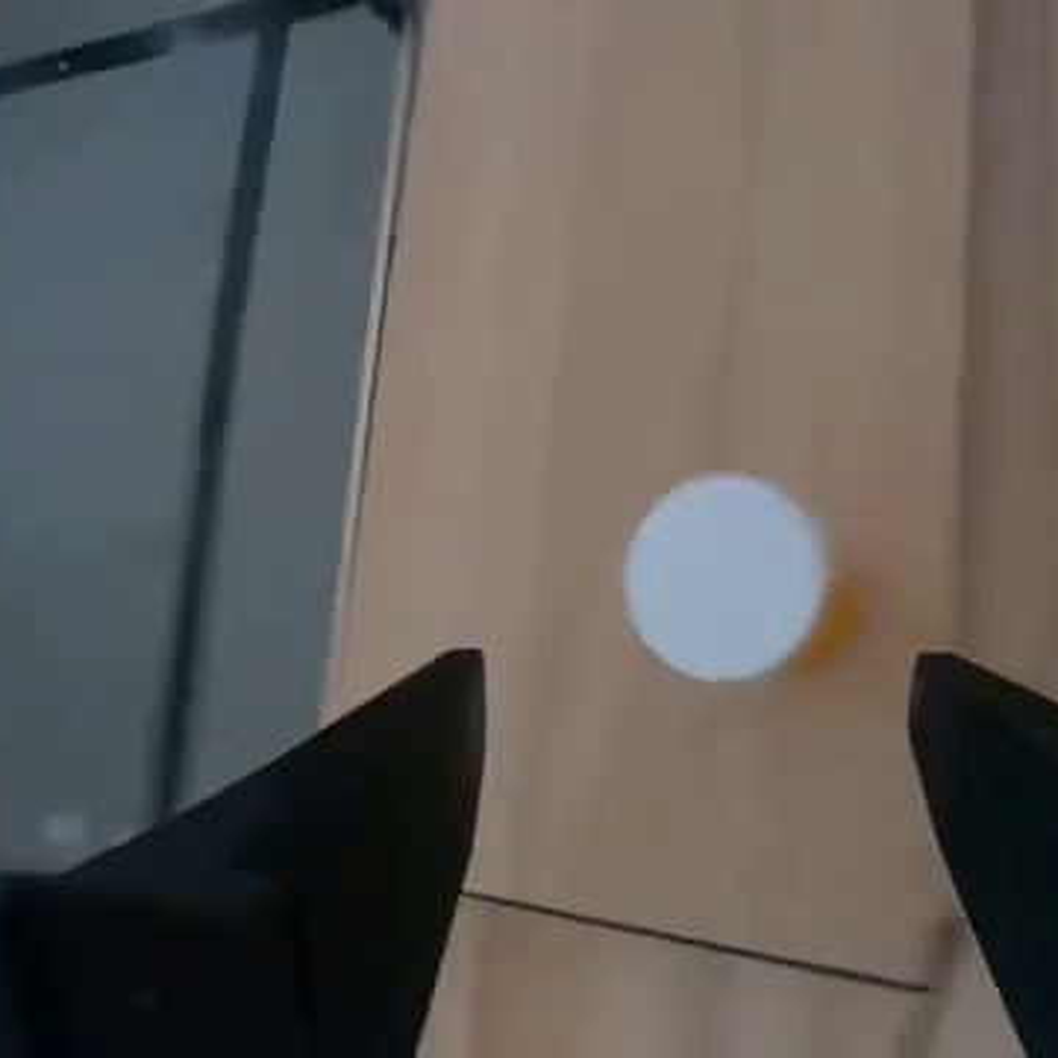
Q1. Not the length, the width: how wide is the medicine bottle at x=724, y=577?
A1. 4.7 cm

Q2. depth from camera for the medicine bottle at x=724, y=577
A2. 20.7 cm

